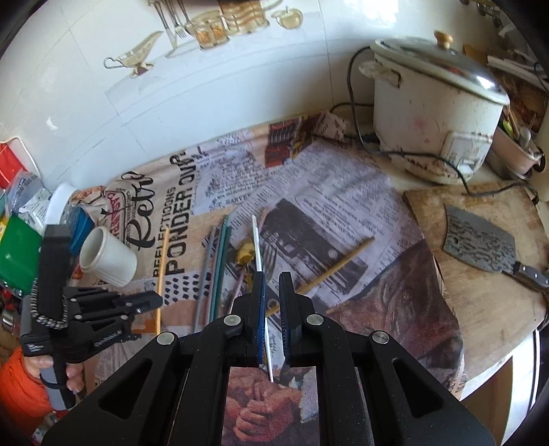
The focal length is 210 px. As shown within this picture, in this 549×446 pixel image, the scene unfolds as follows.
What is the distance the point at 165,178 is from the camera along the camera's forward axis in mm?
465

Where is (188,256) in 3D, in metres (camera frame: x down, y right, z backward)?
(0.049, -0.131, -0.331)

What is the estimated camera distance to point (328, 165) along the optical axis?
0.367 metres

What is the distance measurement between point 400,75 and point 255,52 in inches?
9.81

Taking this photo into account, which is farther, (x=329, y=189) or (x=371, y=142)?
(x=371, y=142)

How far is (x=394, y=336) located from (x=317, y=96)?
0.443m

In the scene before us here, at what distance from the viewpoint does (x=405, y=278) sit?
0.759ft

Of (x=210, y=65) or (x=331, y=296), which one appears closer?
(x=331, y=296)

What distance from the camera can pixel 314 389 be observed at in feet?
0.627

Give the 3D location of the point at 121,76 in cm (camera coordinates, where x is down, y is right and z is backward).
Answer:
(-29.0, -28.2, -25.5)

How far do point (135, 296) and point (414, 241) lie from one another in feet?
1.194

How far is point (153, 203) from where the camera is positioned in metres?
0.430

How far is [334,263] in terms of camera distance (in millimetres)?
270

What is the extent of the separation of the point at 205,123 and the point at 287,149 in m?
0.182

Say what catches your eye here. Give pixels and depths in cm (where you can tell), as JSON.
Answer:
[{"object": "cutting board", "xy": [487, 302]}, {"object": "cleaver", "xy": [480, 240]}, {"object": "rice cooker", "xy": [435, 113]}, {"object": "white chopstick", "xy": [257, 247], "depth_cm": 29.7}]

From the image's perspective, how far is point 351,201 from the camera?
31.5 centimetres

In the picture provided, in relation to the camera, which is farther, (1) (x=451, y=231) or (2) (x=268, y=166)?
(2) (x=268, y=166)

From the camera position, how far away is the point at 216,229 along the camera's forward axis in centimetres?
34.6
